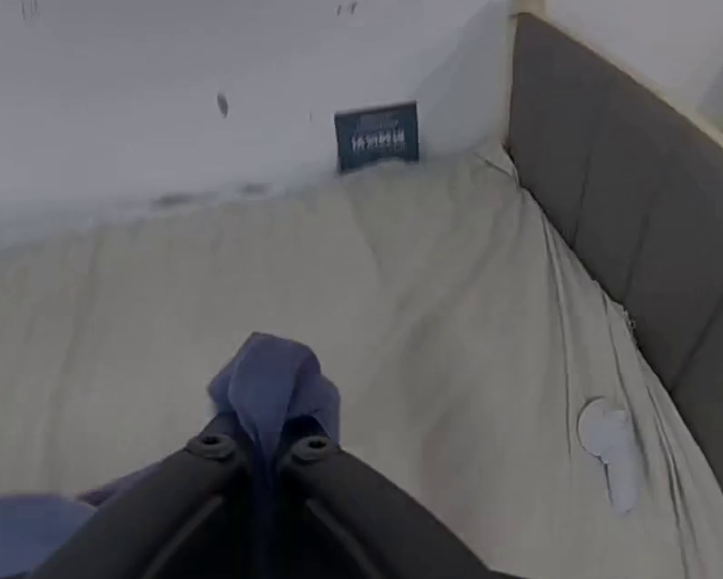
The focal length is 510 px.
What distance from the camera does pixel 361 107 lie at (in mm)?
1019

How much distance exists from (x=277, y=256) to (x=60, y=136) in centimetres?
55.6

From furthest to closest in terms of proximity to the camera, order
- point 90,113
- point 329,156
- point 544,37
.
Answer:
point 329,156 → point 90,113 → point 544,37

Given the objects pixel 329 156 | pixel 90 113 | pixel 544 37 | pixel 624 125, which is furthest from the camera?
pixel 329 156

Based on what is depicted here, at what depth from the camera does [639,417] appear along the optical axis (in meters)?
0.553

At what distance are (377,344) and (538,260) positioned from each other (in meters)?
0.286

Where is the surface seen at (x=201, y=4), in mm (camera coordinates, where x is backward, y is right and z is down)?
(-809, -283, -523)

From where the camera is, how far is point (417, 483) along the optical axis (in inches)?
22.19

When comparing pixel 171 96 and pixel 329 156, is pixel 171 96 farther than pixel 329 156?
No

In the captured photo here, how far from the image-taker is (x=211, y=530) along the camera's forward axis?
3.05 inches

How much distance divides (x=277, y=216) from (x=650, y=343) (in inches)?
26.42

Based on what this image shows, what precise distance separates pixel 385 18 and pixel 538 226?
48.4 cm

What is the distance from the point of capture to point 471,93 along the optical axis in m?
1.040

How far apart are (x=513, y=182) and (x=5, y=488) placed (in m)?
0.978

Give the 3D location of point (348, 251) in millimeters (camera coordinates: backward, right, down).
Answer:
(-861, -21, -63)

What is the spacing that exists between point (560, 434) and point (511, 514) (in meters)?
0.115

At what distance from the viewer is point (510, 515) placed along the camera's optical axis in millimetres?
526

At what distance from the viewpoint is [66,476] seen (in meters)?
0.567

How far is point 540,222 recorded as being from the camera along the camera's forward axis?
2.786 feet

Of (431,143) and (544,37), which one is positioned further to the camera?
(431,143)

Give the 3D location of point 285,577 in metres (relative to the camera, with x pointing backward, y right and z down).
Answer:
(-0.091, -0.012, 0.057)

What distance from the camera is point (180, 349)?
0.722 meters

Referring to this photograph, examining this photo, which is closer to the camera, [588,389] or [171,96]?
[588,389]
